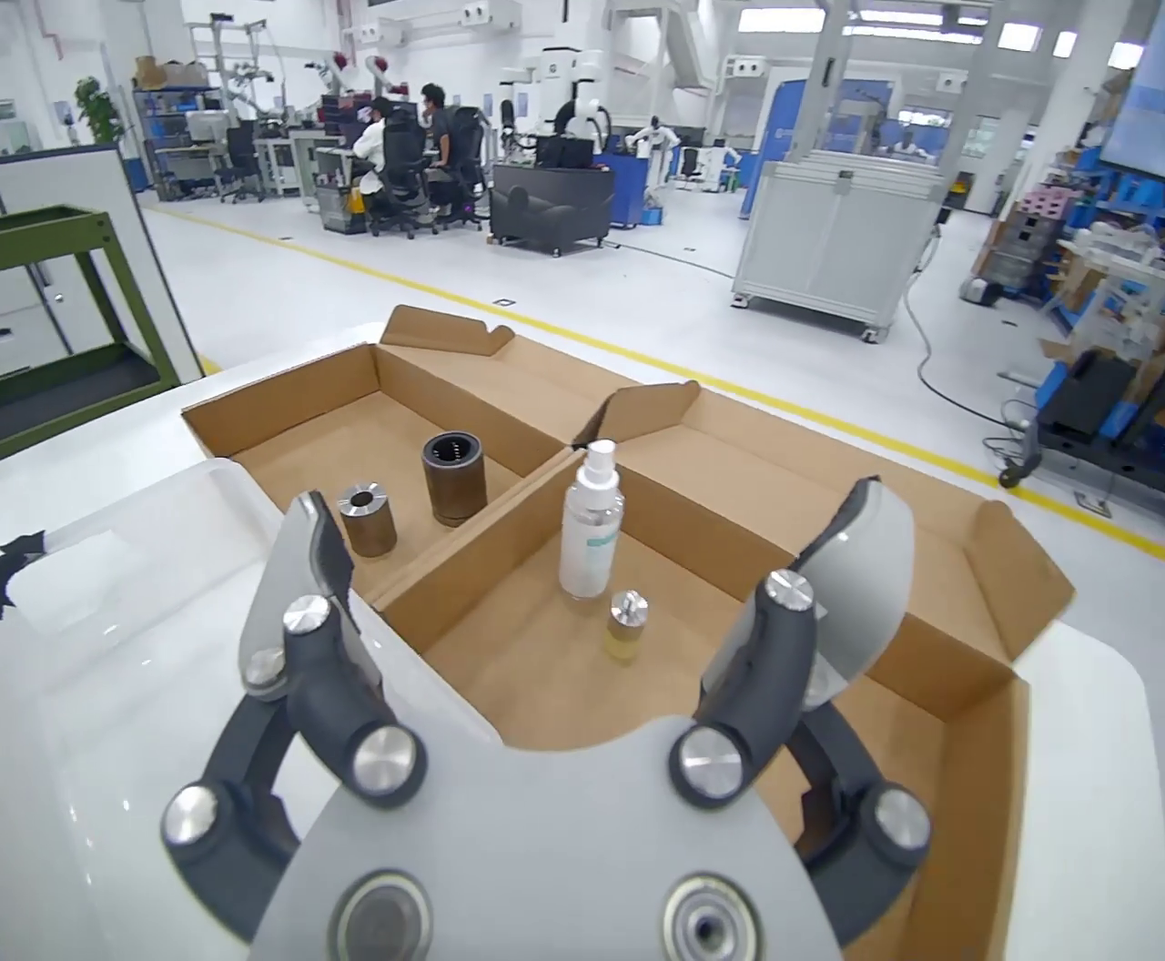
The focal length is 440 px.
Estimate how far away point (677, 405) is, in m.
0.524
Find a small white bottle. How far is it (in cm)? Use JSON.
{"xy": [592, 511], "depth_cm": 29.1}
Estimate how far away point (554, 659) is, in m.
0.308
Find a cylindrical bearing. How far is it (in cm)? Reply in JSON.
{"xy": [455, 461], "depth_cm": 36.2}
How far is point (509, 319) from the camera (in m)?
2.484
